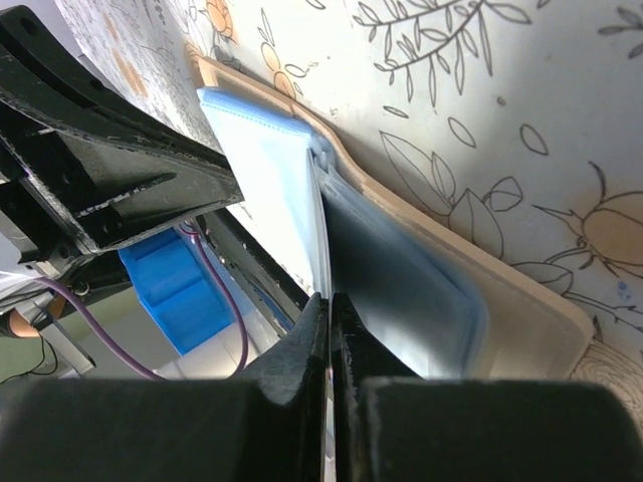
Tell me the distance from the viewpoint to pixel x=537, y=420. 31 mm
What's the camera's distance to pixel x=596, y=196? 66 mm
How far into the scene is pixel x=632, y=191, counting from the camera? 61 mm
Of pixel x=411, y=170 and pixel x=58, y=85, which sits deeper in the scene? pixel x=58, y=85
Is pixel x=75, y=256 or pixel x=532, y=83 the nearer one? pixel x=532, y=83
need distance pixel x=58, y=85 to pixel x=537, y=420 217 mm
